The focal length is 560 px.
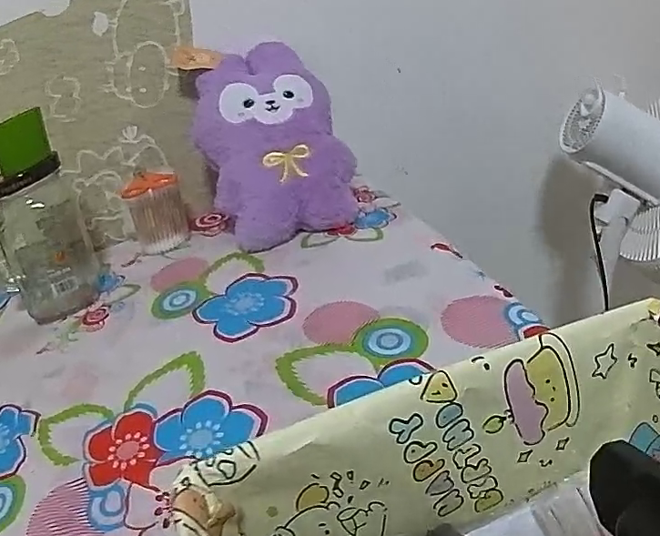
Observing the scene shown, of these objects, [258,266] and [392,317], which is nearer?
[392,317]

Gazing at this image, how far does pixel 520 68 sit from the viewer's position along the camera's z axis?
688mm

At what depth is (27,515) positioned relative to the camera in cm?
27.8

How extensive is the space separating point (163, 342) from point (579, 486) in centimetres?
30.9

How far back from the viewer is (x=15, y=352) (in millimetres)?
447

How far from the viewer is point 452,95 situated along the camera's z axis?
678 millimetres

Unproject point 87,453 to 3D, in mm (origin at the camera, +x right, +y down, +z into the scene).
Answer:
(-156, 106, 315)

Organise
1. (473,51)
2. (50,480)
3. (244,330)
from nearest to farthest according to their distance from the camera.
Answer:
1. (50,480)
2. (244,330)
3. (473,51)

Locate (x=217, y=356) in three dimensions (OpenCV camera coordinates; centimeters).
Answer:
(-7.9, 5.8, 38.1)

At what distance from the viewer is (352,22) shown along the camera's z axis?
60.3 centimetres

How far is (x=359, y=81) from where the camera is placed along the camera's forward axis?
63.7 centimetres

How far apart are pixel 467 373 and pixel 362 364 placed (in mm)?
174

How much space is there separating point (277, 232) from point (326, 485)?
35.9cm

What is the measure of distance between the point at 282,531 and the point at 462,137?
62.4 cm

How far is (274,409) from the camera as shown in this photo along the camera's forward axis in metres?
0.321

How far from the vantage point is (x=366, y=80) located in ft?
2.096

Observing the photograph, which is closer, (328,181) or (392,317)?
(392,317)

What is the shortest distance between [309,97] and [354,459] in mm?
434

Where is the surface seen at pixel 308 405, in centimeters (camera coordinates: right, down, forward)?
(-1.3, 7.9, 32.0)

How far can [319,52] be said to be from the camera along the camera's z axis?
0.607 m

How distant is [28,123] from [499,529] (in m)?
0.461

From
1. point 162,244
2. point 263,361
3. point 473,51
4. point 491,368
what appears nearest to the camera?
point 491,368

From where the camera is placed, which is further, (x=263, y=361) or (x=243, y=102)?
(x=243, y=102)
